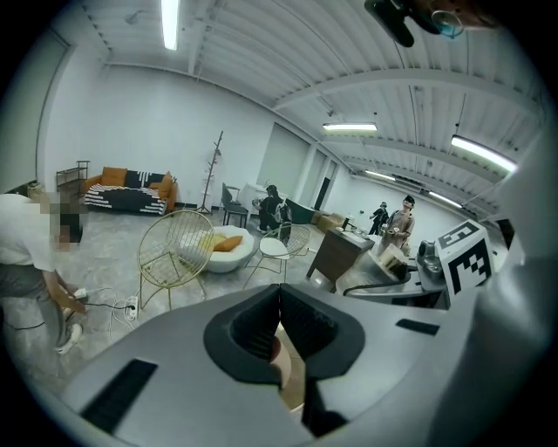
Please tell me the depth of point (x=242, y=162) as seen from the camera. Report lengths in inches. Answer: I'd estimate 113.2 in.
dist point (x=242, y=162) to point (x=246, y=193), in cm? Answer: Roughly 73.2 cm.
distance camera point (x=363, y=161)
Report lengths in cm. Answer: It's roughly 409.9 cm from the lens.
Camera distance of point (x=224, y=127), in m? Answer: Looks like 2.307 m.
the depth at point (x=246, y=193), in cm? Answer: Around 314.8 cm.
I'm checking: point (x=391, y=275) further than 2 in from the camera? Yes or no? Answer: Yes
